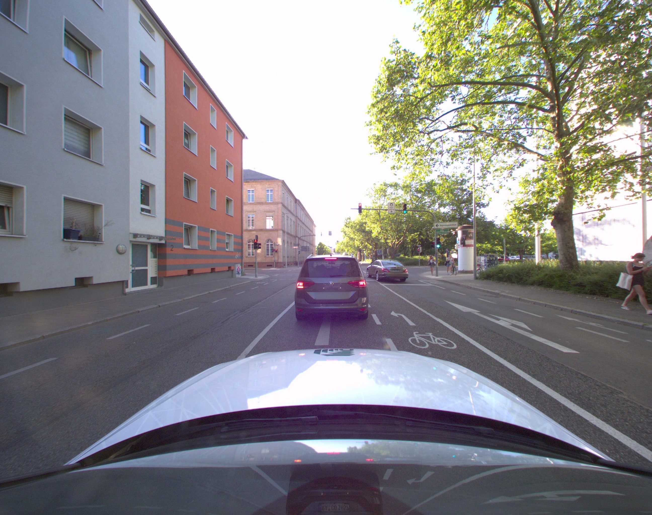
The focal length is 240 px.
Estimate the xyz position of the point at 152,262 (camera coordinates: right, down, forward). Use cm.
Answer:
(-849, 32, 1165)

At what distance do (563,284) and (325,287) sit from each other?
1036cm

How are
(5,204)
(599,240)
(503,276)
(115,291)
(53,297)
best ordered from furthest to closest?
1. (599,240)
2. (503,276)
3. (115,291)
4. (53,297)
5. (5,204)

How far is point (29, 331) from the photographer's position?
5.20 meters

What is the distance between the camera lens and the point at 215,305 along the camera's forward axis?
27.2 ft

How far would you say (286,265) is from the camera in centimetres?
3842

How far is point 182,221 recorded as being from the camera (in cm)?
1323

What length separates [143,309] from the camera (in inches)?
301

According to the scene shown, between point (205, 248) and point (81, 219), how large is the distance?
7178 mm

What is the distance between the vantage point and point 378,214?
43909 mm

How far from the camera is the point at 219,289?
12.5 m

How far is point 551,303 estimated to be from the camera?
795cm

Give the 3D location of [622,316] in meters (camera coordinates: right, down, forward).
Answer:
(7.38, 1.50, 6.16)

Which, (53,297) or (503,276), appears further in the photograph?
(503,276)

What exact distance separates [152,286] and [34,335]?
6983mm

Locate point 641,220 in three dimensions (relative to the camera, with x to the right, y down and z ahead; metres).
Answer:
(18.42, -2.08, 14.47)

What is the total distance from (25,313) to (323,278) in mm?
8218

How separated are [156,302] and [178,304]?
2.80ft

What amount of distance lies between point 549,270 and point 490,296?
10.2 feet

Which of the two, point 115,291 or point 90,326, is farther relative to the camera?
point 115,291

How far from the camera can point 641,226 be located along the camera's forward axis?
1445 centimetres

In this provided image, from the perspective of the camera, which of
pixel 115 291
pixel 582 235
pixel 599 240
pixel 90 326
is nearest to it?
pixel 90 326

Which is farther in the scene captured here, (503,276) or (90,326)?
(503,276)
